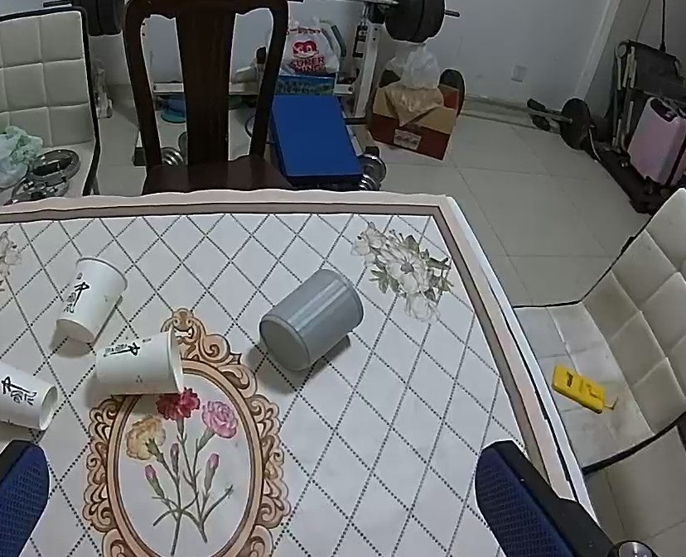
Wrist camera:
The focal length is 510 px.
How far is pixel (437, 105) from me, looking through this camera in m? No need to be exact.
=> 2.2 m
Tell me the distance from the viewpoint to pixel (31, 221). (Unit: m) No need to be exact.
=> 0.7 m
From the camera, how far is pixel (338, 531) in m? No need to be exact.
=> 0.5 m
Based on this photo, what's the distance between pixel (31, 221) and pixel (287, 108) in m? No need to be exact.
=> 1.4 m
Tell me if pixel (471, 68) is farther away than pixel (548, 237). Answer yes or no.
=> Yes
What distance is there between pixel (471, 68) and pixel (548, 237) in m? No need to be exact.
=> 1.1 m
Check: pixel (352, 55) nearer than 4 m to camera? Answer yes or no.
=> Yes
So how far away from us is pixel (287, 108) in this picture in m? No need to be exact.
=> 1.9 m
